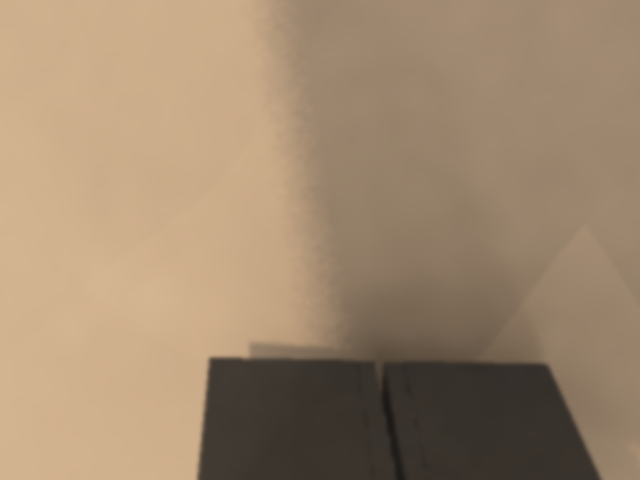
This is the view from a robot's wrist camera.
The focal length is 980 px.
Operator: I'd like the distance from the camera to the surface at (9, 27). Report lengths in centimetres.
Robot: 7.6 centimetres
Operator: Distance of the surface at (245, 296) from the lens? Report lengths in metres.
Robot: 0.084 metres
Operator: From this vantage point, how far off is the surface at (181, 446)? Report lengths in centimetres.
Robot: 9.5 centimetres
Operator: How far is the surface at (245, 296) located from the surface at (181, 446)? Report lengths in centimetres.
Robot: 2.0 centimetres
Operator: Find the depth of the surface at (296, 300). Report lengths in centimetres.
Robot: 8.3 centimetres
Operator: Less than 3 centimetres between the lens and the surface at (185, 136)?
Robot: no
